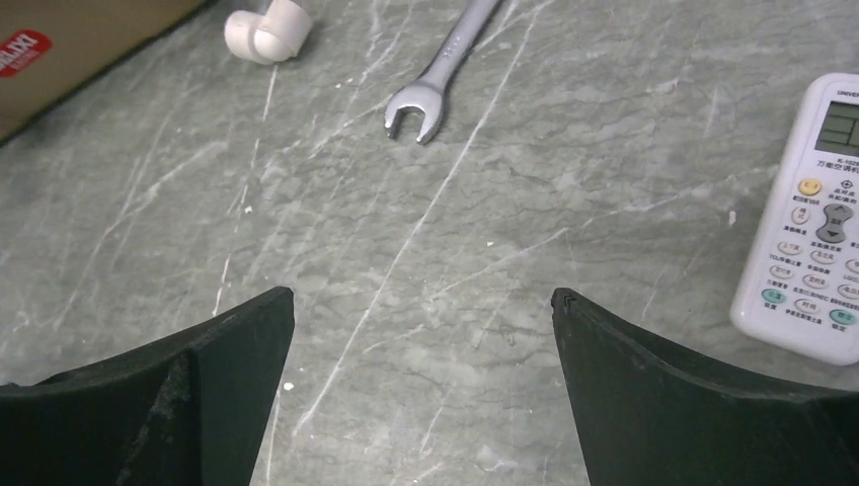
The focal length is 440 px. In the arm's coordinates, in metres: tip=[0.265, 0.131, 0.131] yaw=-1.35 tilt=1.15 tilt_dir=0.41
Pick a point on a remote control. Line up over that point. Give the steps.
Remote control: pixel (794, 308)
Where the gripper would land: (507, 319)
Offset right in the picture ≈ 0.135 m
Offset up in the picture ≈ 0.000 m
Picture right, in the arm's axes = (cos(yaw), sin(yaw)) = (cos(-1.35), sin(-1.35)) = (0.219, -0.976)
Picture up, in the arm's axes = (-sin(yaw), cos(yaw)) = (0.976, 0.219)
Move = offset right · picture right + offset up · picture up = 0.135 · (0.219, -0.976) + 0.000 · (0.976, 0.219) = (0.030, -0.132) m
Goal = tip + move = (0.265, 0.131) + (0.030, -0.132) = (0.295, -0.001) m
Length of the move = √(0.030² + (-0.132)²) = 0.135 m
Lined up already (within 0.02 m)? 0.135 ≥ 0.02, so no
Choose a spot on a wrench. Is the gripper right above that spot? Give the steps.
Wrench: pixel (421, 96)
Where the gripper would land: (507, 319)
Offset right in the picture ≈ -0.052 m
Offset up in the picture ≈ 0.151 m
Picture right, in the arm's axes = (cos(yaw), sin(yaw)) = (cos(-1.35), sin(-1.35)) = (0.219, -0.976)
Picture up, in the arm's axes = (-sin(yaw), cos(yaw)) = (0.976, 0.219)
Move = offset right · picture right + offset up · picture up = -0.052 · (0.219, -0.976) + 0.151 · (0.976, 0.219) = (0.136, 0.084) m
Goal = tip + move = (0.265, 0.131) + (0.136, 0.084) = (0.401, 0.215) m
Length of the move = √(0.136² + 0.084²) = 0.160 m
Lined up (within 0.02 m)? 0.160 ≥ 0.02, so no
